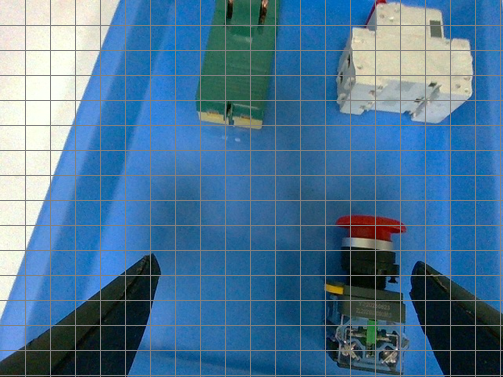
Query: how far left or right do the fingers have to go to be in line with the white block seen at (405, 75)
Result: 8.5 centimetres right
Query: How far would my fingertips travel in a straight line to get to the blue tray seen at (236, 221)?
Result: 9.8 centimetres
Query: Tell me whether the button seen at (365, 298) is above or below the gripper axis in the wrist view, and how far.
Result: 5.4 centimetres down
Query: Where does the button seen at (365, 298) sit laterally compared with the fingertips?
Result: 4.8 centimetres right
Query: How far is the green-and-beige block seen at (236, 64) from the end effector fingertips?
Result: 14.3 centimetres
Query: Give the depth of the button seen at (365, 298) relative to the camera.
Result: 15.5 centimetres
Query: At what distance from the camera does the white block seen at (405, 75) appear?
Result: 18.9 centimetres
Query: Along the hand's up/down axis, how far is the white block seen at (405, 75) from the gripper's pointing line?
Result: 3.7 centimetres up
